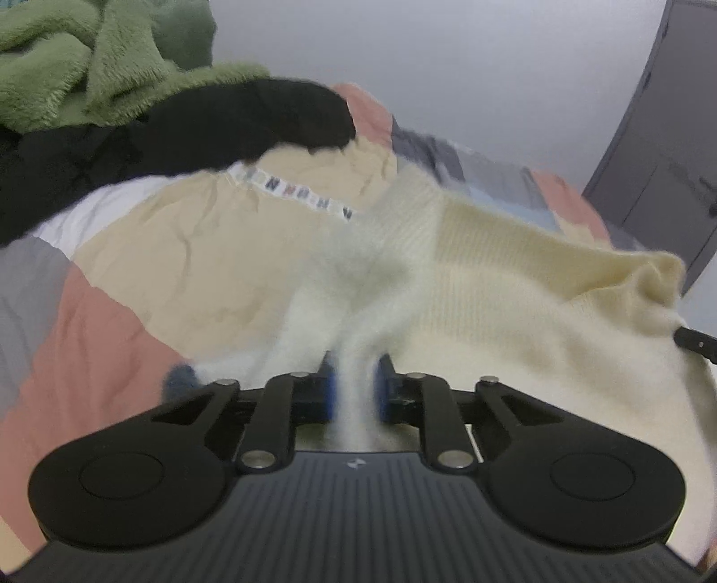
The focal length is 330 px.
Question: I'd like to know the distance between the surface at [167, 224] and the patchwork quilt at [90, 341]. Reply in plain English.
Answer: The direct distance between the surface at [167, 224] and the patchwork quilt at [90, 341] works out to 122 mm.

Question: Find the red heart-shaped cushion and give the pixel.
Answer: I don't see a red heart-shaped cushion.

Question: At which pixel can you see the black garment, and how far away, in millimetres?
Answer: [179, 130], 271 mm

